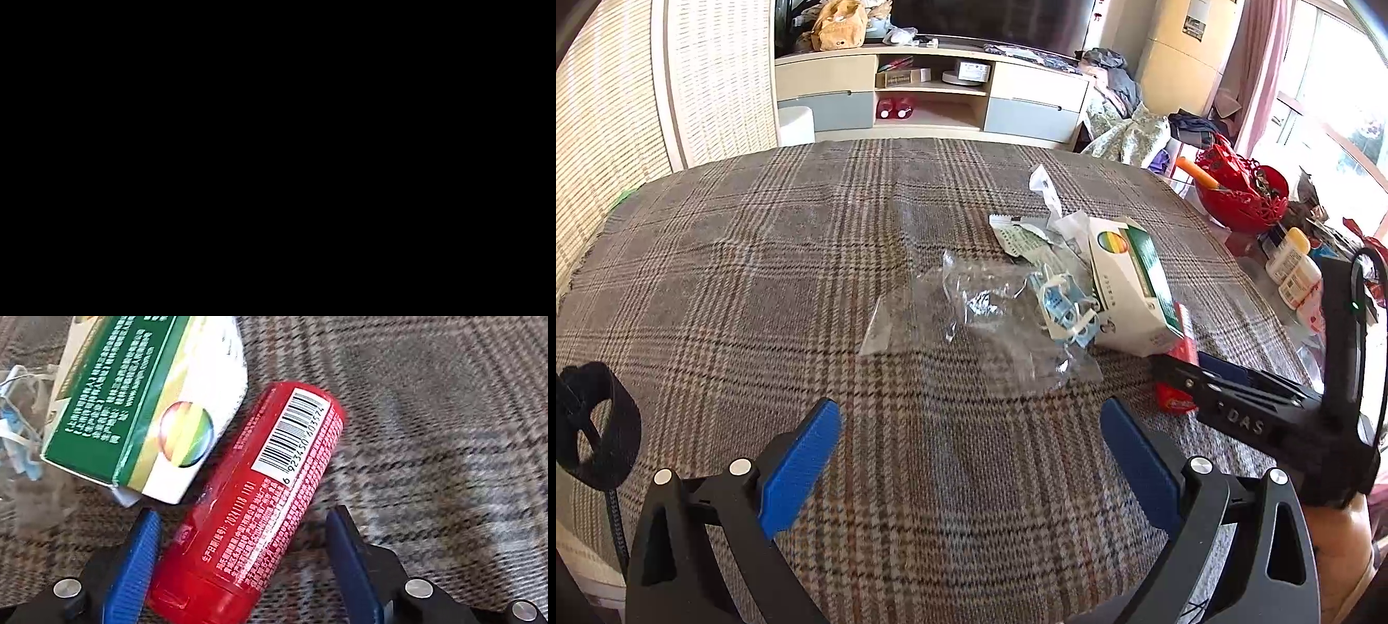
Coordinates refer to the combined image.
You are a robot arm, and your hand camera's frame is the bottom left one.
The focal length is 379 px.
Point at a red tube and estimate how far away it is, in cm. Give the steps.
Location: (260, 504)
Opposite edges: (207, 483), (293, 534)
Size in pixels = √((293 - 207)² + (534 - 483)²) = 100 px
Physical size ≈ 3.2 cm
Distance = focal length · physical size / size in pixels = 379 · 3.2 / 100 = 12.1 cm
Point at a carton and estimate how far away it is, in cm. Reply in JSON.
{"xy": [150, 383], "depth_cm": 10.9}
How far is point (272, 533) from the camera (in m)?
0.11
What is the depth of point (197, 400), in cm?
11.6
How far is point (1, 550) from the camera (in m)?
0.15
